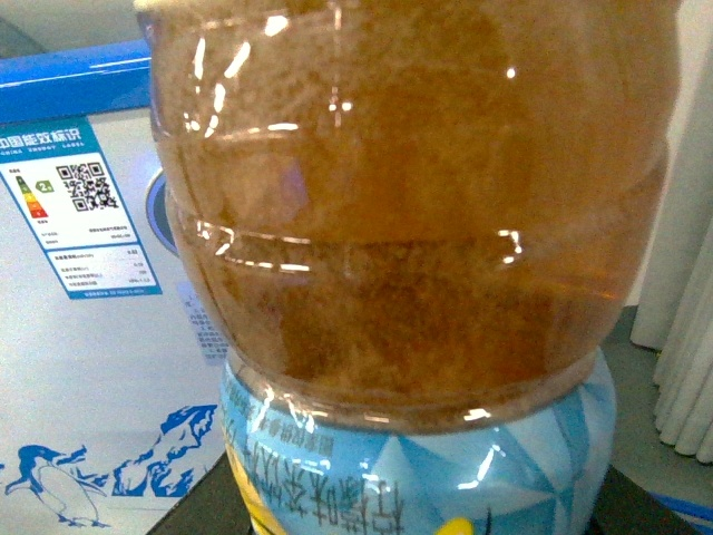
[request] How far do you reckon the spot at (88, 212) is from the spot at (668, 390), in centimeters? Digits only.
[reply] 103.5
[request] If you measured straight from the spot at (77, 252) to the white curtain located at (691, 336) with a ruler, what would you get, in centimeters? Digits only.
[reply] 93.1
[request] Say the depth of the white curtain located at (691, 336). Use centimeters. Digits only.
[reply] 78.2
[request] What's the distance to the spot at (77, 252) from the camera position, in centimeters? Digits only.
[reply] 25.6
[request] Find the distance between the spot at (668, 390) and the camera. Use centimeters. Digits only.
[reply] 87.7
